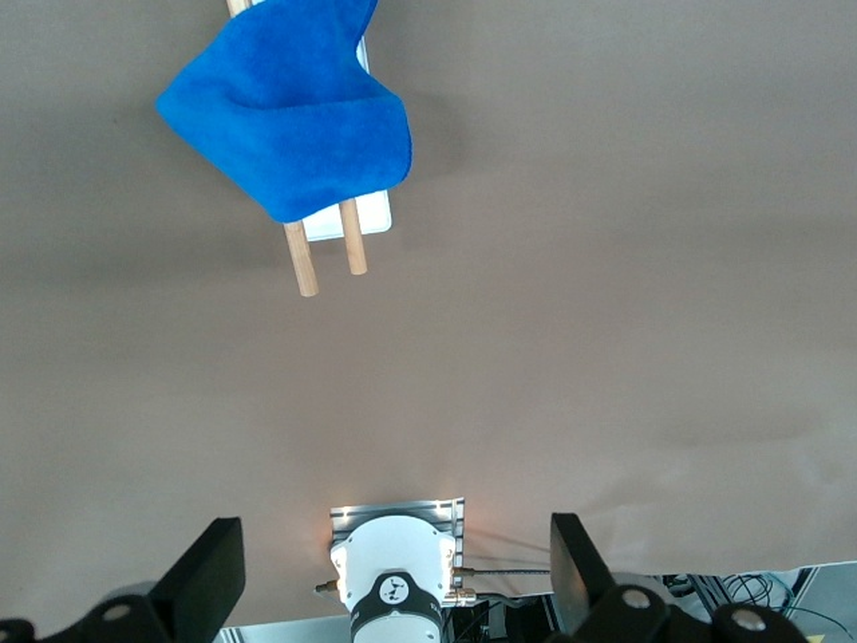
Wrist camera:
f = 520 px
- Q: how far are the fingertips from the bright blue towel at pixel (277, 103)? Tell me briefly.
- About 29.5 cm straight-line.
